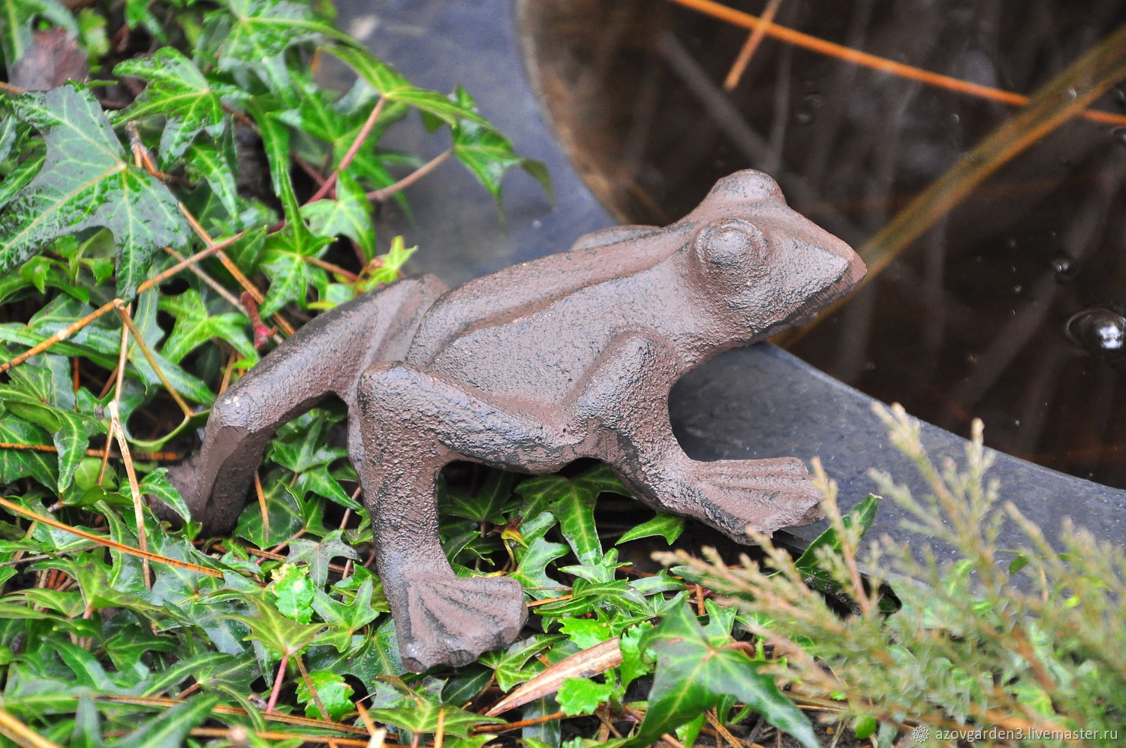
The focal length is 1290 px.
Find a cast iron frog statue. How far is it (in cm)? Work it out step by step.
Position in the image: (540, 391)
Edge pixels: (202, 520), (860, 267)
Apparent size = sqrt((860 - 202)**2 + (520 - 267)**2) = 705 px
Physical size ~ 20.0 cm
Distance = focal length * physical size / apparent size = 1290 * 20.0 / 705 = 36.6 cm
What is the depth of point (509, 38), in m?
0.508
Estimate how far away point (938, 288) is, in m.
0.437
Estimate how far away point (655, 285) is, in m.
0.371
